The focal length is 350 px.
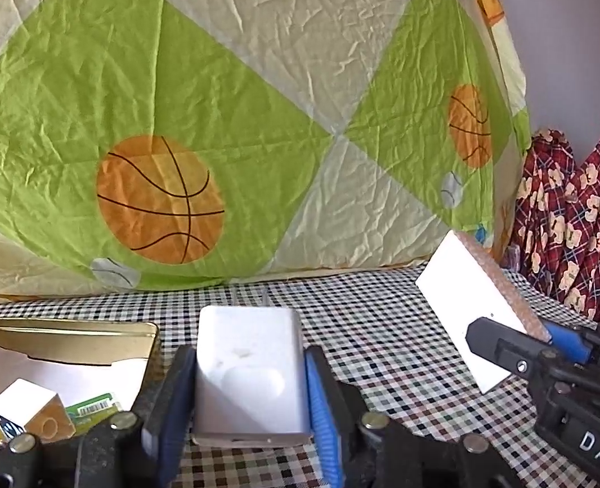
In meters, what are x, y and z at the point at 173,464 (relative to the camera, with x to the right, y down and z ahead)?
(-0.029, 0.054, 0.067)

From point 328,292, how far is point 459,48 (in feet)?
1.698

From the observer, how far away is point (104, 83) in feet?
1.025

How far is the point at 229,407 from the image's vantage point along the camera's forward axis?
9.3 centimetres

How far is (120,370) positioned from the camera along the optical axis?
9.80 inches

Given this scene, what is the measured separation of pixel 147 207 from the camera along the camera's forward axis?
1.212ft

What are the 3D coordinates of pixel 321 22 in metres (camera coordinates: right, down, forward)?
(0.040, -0.308, 0.410)

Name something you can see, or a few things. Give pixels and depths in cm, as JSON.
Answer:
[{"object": "basketball-print sheet", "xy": [158, 120], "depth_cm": 35.2}, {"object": "white cube", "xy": [31, 404], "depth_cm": 12.4}, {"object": "white charger block", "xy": [251, 379], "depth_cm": 10.1}, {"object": "gold tin tray", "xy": [124, 334], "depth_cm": 24.8}]

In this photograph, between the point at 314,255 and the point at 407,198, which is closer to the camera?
the point at 314,255

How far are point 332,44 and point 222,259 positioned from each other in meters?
0.335

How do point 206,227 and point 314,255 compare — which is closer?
point 206,227

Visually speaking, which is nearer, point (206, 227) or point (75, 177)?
point (75, 177)

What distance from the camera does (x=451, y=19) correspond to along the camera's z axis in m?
0.507

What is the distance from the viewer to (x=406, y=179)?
52.5 cm

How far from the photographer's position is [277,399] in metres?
0.097

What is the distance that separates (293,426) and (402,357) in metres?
0.250

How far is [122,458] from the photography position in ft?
0.184

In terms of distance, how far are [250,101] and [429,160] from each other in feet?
1.029
